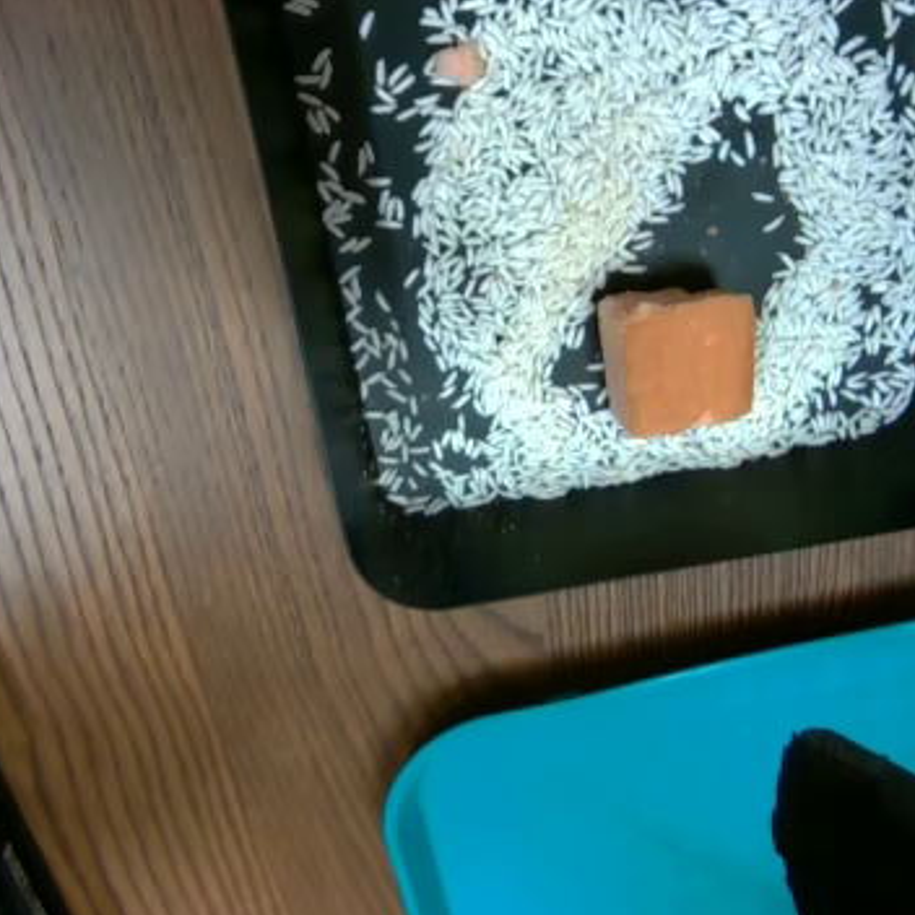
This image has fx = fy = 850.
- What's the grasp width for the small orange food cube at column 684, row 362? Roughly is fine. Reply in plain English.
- The small orange food cube at column 684, row 362: about 4 centimetres.
